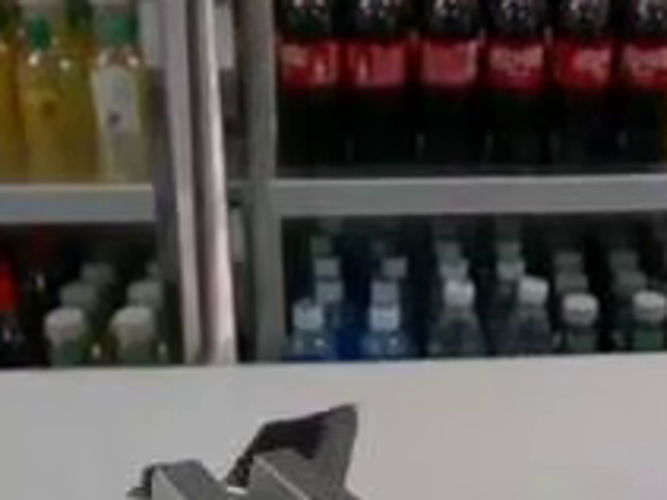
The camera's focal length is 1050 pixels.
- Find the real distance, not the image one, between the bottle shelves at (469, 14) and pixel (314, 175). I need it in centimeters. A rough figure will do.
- ~23cm
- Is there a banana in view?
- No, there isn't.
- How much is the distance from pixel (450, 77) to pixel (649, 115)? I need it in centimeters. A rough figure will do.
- ~22cm
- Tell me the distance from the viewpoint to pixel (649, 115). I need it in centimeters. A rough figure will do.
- ~109cm
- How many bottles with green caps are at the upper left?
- At least two
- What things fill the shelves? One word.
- Bottles
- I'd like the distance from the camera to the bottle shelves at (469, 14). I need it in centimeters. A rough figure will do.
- ~106cm
